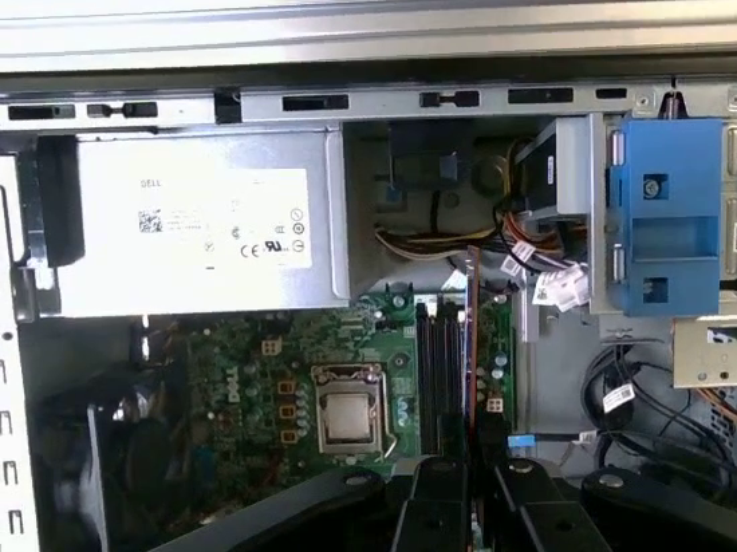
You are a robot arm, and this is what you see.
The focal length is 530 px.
- true width of the blue drive bracket (inches): 1.8
- approx. length of the blue drive bracket (inches): 3.2
